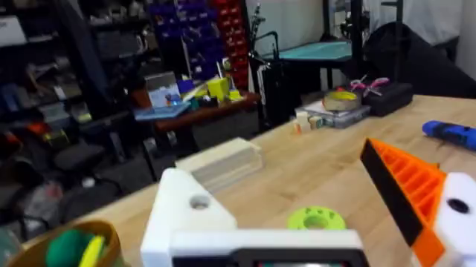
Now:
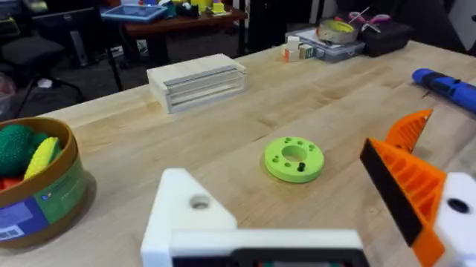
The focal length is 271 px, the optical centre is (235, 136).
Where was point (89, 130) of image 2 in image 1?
[129, 224]
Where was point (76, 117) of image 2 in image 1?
[117, 213]
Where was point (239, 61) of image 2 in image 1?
[255, 143]
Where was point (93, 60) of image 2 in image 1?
[129, 155]
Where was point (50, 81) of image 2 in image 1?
[93, 181]
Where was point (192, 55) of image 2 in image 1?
[217, 136]
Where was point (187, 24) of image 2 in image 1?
[209, 114]
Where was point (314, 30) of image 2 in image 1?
[320, 102]
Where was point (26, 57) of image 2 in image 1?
[74, 162]
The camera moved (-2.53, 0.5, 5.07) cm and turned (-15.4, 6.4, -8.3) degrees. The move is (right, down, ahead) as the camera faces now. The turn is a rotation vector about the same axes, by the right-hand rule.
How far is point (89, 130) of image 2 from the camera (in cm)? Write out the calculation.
Same point in image 1: (129, 224)
Lens distortion: small
Corrected for the turn = (129, 224) rotated by (15.4, -6.4, 8.3) degrees = (91, 133)
Disparity in y = 133 - 130 = 3 px, too small to triangulate
Estimated depth ~ 49.0 cm
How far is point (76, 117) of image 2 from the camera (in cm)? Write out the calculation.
Same point in image 1: (117, 213)
Lens distortion: small
Corrected for the turn = (117, 213) rotated by (15.4, -6.4, 8.3) degrees = (78, 120)
Disparity in y = 120 - 117 = 3 px, too small to triangulate
Estimated depth ~ 52.3 cm
